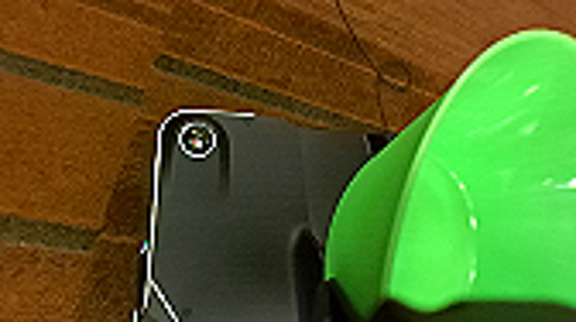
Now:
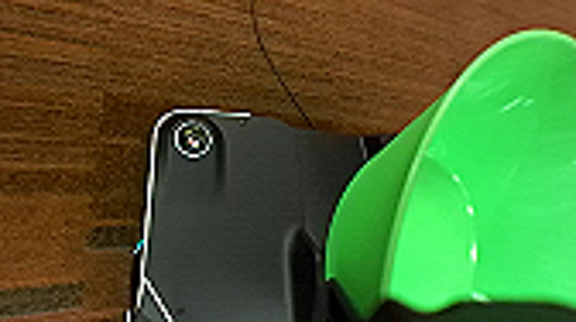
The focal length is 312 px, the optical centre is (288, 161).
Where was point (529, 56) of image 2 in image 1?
moved
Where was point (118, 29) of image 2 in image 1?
out of view
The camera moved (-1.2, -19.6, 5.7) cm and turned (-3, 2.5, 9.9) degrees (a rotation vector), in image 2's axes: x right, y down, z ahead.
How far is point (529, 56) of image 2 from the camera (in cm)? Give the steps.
Match in image 1: it moved, so can't triangulate
Depth ≈ 13.6 cm
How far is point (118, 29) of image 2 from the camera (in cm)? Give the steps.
Match in image 1: out of view, so can't triangulate
Depth ≈ 73.8 cm
